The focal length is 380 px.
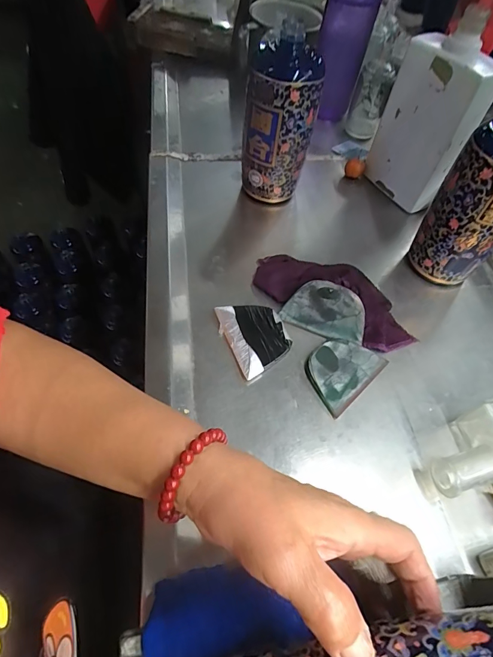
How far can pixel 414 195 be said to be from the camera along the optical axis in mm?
509

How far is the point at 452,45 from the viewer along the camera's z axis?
1.343ft

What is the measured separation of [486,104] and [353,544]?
1.546ft

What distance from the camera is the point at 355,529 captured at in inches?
7.60

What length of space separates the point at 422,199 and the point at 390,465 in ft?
1.17

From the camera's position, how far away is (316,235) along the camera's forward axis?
517 millimetres

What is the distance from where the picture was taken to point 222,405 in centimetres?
34.7

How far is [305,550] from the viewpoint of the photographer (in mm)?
170

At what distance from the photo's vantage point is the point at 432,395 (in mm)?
373

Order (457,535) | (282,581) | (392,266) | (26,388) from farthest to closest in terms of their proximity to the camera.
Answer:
(392,266) > (457,535) > (26,388) > (282,581)

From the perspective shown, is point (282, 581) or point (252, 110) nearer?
point (282, 581)

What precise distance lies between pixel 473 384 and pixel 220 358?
25.8 cm

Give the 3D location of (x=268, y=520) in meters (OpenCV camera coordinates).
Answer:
(0.010, 0.089, 0.176)

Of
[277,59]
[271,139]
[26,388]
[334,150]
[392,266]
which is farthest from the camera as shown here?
[334,150]

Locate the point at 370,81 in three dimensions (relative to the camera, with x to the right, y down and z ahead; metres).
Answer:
(0.193, -0.385, 0.593)

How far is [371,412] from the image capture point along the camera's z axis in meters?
0.35

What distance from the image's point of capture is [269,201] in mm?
509

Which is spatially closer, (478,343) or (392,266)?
(478,343)

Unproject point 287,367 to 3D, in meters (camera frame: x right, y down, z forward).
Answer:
(0.040, 0.038, 0.371)

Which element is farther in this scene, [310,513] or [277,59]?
[277,59]

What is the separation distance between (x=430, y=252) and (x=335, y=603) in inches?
14.80

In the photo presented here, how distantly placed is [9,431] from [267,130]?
0.39 m

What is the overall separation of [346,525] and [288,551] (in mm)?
41
